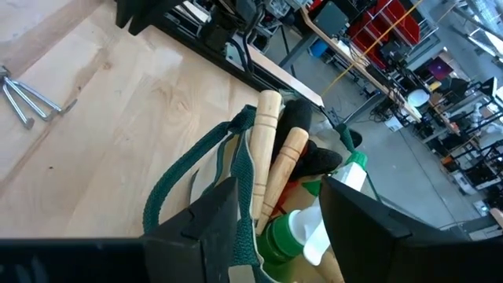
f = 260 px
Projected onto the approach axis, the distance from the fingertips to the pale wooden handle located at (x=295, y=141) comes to 92 millimetres.
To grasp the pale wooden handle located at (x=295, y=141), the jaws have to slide right.
